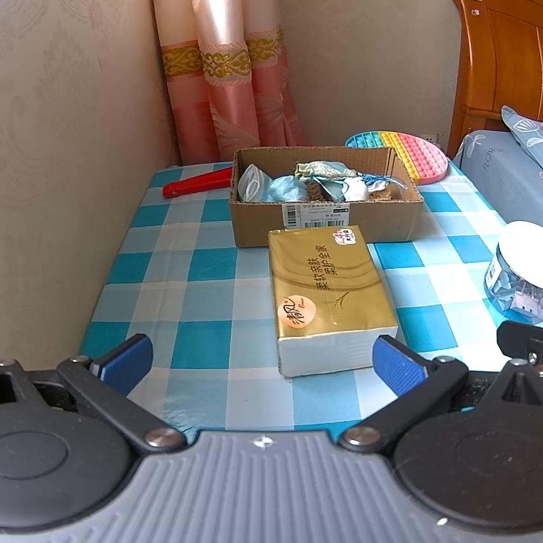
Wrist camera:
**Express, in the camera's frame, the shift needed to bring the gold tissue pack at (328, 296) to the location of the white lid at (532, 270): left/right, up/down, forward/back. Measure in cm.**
21.1 centimeters to the right, 1.9 centimeters up and 1.4 centimeters back

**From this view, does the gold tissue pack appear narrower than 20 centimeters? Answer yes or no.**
yes

